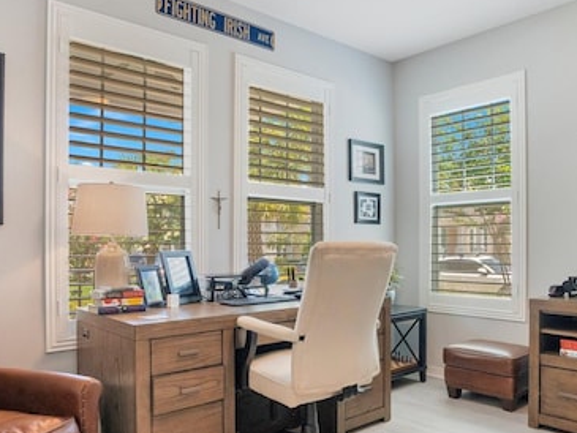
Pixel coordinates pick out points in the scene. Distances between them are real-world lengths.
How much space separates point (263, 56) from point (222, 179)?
0.94 meters

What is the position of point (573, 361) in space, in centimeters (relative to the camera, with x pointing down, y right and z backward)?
(83, 162, -283)

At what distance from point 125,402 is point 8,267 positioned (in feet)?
3.02

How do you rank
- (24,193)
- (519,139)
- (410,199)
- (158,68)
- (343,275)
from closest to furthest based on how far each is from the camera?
(343,275), (24,193), (158,68), (519,139), (410,199)

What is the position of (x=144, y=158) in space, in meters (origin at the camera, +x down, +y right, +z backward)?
(-0.32, -0.81, -3.03)

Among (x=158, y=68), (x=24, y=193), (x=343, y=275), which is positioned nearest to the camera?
(x=343, y=275)

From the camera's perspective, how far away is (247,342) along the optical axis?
2.38 metres

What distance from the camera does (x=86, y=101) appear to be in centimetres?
285

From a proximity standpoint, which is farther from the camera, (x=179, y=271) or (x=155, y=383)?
(x=179, y=271)

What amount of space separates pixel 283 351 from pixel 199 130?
147 cm

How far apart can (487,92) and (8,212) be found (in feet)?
10.8

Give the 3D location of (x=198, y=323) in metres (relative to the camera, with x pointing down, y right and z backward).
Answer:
(0.48, -0.40, -2.29)

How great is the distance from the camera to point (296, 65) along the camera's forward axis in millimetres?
3874

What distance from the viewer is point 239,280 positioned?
295 centimetres

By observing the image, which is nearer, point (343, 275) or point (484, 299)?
point (343, 275)

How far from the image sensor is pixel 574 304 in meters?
2.86

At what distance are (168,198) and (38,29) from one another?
105 cm

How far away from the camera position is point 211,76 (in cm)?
336

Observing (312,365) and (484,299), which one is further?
(484,299)

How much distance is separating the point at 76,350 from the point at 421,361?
261 centimetres

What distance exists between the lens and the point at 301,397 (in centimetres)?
213

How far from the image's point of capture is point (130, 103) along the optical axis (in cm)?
301

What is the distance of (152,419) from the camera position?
2127 mm
